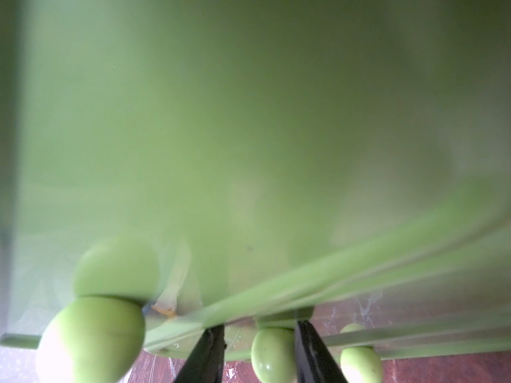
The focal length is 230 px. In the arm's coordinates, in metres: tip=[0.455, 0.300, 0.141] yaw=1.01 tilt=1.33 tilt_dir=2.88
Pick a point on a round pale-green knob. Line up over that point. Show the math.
Round pale-green knob: at (271, 370)
Going straight down, the gripper lands at: (362, 355)
Error right in the image ≈ -0.002 m
Error up in the image ≈ -0.012 m
Image right, in the arm's axes = (cos(yaw), sin(yaw)) = (cos(1.01), sin(1.01)) = (0.532, 0.847)
Image up, in the arm's axes = (-sin(yaw), cos(yaw)) = (-0.847, 0.532)
Move = error right × image right + error up × image up = -0.002 × (0.532, 0.847) + (-0.012) × (-0.847, 0.532) = (0.009, -0.008) m
Target = tip + move = (0.455, 0.300) + (0.009, -0.008) = (0.464, 0.292) m
Distance to move = √(0.009² + (-0.008)²) = 0.012 m
Lined up before moving (within 0.02 m)? 0.012 < 0.02, so yes
